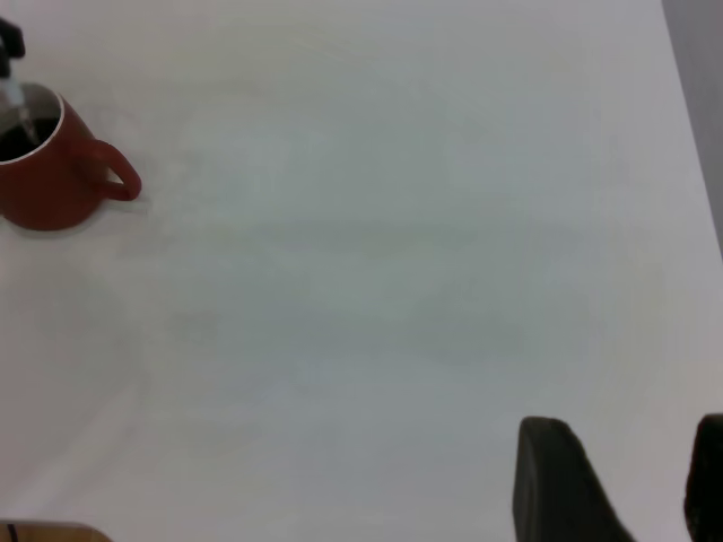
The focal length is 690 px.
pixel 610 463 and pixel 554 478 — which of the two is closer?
pixel 554 478

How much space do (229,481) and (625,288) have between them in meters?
0.325

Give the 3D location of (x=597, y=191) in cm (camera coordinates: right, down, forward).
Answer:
(20.0, -7.1, 57.2)

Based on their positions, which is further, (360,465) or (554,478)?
(360,465)

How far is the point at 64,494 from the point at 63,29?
17.54 inches

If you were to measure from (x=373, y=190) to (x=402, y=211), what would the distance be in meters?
0.032

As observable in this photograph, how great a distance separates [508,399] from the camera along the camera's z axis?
491 millimetres

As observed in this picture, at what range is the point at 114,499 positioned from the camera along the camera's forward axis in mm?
464

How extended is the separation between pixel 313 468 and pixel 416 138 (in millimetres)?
296

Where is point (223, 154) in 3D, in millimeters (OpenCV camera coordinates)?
(-115, -107, 598)

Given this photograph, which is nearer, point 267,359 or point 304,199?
point 267,359

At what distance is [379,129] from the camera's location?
608mm

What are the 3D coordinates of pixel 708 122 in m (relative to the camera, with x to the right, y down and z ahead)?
(0.369, -0.161, 0.724)

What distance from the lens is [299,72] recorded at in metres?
0.640

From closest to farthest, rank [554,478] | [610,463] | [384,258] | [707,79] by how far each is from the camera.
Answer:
[554,478]
[610,463]
[384,258]
[707,79]

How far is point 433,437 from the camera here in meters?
0.479

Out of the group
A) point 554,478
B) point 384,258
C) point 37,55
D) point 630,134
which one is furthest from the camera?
point 37,55

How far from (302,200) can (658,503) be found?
1.131 ft

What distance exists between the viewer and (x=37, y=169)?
0.500 metres

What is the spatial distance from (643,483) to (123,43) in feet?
1.915

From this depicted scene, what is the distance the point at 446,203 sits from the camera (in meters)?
0.570

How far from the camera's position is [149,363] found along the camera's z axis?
51.0cm

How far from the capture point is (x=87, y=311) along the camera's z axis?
0.531 meters
